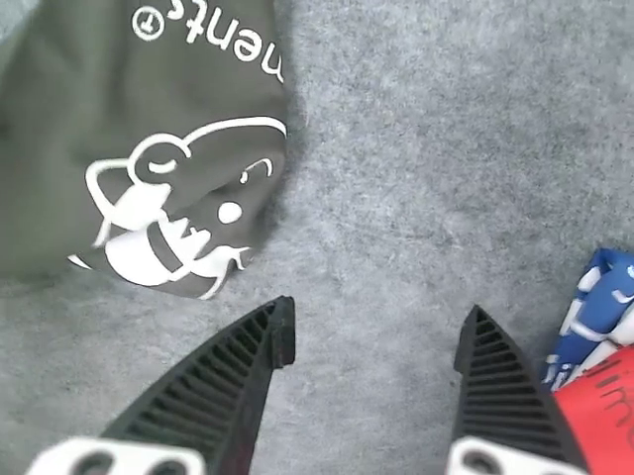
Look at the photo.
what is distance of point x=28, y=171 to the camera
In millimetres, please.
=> about 228 millimeters
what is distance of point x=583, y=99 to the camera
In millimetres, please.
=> about 238 millimeters
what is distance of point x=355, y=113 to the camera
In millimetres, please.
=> about 236 millimeters
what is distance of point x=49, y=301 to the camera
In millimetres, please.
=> about 249 millimeters
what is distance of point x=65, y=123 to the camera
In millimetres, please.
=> about 228 millimeters
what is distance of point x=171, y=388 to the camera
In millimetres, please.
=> about 91 millimeters
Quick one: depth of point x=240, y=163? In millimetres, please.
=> about 230 millimeters
